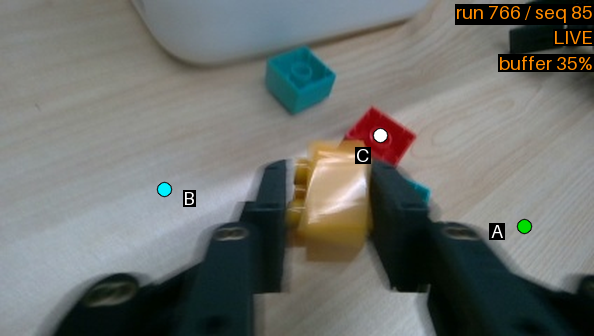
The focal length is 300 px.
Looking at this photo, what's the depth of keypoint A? 18.3 centimetres
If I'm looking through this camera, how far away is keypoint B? 15.2 centimetres
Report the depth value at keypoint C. 17.3 centimetres
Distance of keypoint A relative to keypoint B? 20.9 centimetres
